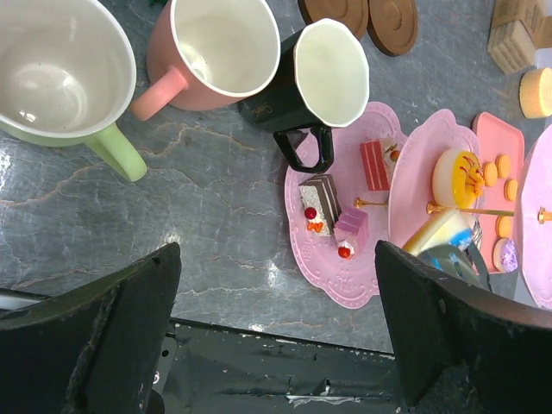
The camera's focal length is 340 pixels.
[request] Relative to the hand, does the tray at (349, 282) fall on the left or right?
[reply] right
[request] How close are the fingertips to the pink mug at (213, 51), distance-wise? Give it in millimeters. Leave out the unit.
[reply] 228
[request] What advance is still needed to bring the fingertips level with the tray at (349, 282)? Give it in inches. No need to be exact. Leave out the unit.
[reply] 5
